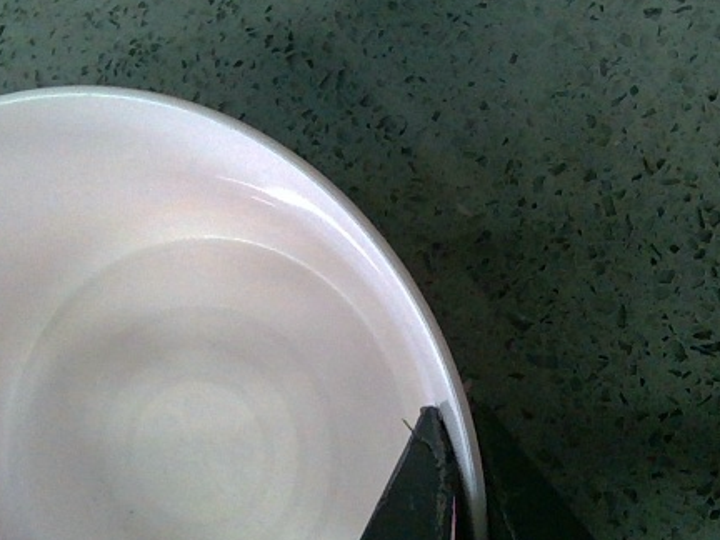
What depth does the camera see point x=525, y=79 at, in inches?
about 4.9 in
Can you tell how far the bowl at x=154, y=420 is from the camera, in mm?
about 136 mm
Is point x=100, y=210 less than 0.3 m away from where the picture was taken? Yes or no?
yes
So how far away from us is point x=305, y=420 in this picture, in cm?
about 12.6 cm
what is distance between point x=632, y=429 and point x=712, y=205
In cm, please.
about 4.1 cm
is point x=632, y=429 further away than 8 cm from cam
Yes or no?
yes
